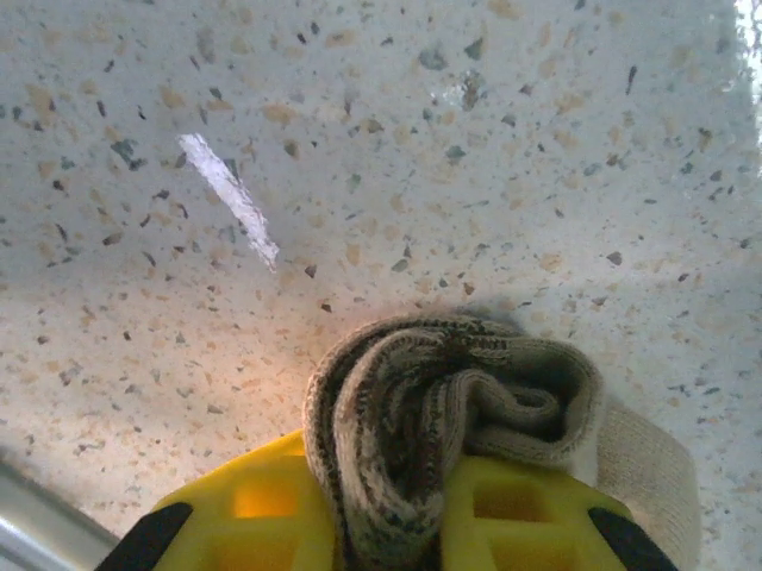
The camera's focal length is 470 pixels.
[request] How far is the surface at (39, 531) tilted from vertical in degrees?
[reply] 90
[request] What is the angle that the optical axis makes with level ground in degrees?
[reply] 60
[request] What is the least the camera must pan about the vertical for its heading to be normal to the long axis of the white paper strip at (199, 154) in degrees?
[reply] 62
